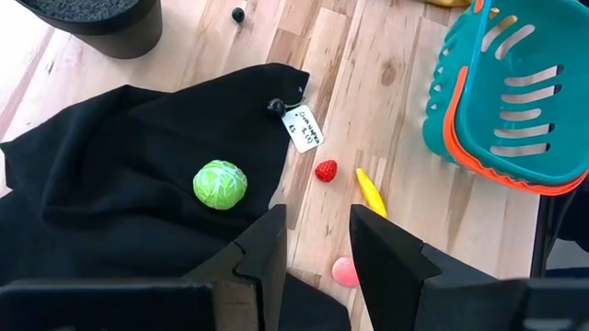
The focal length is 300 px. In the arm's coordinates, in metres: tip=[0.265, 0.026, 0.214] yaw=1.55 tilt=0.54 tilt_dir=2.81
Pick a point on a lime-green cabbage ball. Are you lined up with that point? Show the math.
Lime-green cabbage ball: at (219, 182)
Where the gripper would land: (270, 218)
Gap right in the image: about -0.053 m
Gap up in the image: about 0.034 m
Image right, in the arm's axes = (cos(yaw), sin(yaw)) = (cos(1.55), sin(1.55)) = (0.021, 1.000)
Image up, in the arm's axes = (-sin(yaw), cos(yaw)) = (-1.000, 0.021)
Move = gap right * image right + gap up * image up = -0.053 * (0.021, 1.000) + 0.034 * (-1.000, 0.021) = (-0.035, -0.052) m
New position = tip + move = (0.265, 0.026) + (-0.035, -0.052) = (0.230, -0.026) m
Distance to move = sqrt((-0.035)^2 + (-0.052)^2) = 0.063 m
Lined up (within 0.02 m)? 0.063 >= 0.02, so no
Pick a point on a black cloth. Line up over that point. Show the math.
Black cloth: at (105, 217)
Where the gripper would land: (270, 218)
Gap right in the image: about -0.151 m
Gap up in the image: about 0.001 m
Image right, in the arm's axes = (cos(yaw), sin(yaw)) = (cos(1.55), sin(1.55)) = (0.021, 1.000)
Image up, in the arm's axes = (-sin(yaw), cos(yaw)) = (-1.000, 0.021)
Move = gap right * image right + gap up * image up = -0.151 * (0.021, 1.000) + 0.001 * (-1.000, 0.021) = (-0.004, -0.151) m
New position = tip + move = (0.265, 0.026) + (-0.004, -0.151) = (0.261, -0.125) m
Distance to move = sqrt((-0.004)^2 + (-0.151)^2) = 0.151 m
Lined up already (within 0.02 m)? 0.151 >= 0.02, so no
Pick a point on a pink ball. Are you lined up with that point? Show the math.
Pink ball: at (344, 274)
Where the gripper would land: (270, 218)
Gap right in the image: about 0.080 m
Gap up in the image: about -0.060 m
Image right, in the arm's axes = (cos(yaw), sin(yaw)) = (cos(1.55), sin(1.55)) = (0.021, 1.000)
Image up, in the arm's axes = (-sin(yaw), cos(yaw)) = (-1.000, 0.021)
Move = gap right * image right + gap up * image up = 0.080 * (0.021, 1.000) + (-0.060) * (-1.000, 0.021) = (0.062, 0.079) m
New position = tip + move = (0.265, 0.026) + (0.062, 0.079) = (0.327, 0.105) m
Distance to move = sqrt(0.062^2 + 0.079^2) = 0.100 m
Lined up (within 0.02 m)? 0.100 >= 0.02, so no
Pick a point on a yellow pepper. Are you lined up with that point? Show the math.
Yellow pepper: at (369, 188)
Where the gripper would land: (270, 218)
Gap right in the image: about 0.114 m
Gap up in the image: about 0.033 m
Image right, in the arm's axes = (cos(yaw), sin(yaw)) = (cos(1.55), sin(1.55)) = (0.021, 1.000)
Image up, in the arm's axes = (-sin(yaw), cos(yaw)) = (-1.000, 0.021)
Move = gap right * image right + gap up * image up = 0.114 * (0.021, 1.000) + 0.033 * (-1.000, 0.021) = (-0.031, 0.115) m
New position = tip + move = (0.265, 0.026) + (-0.031, 0.115) = (0.234, 0.141) m
Distance to move = sqrt((-0.031)^2 + 0.115^2) = 0.119 m
Lined up (within 0.02 m)? 0.119 >= 0.02, so no
